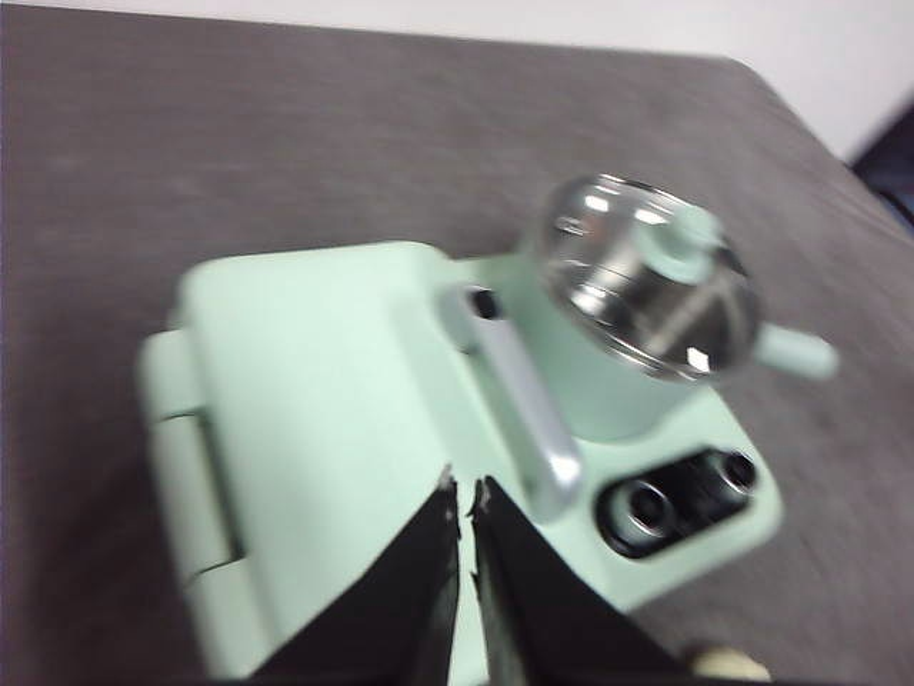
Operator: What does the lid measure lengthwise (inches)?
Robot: 5.7 in
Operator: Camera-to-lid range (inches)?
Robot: 15.8 in
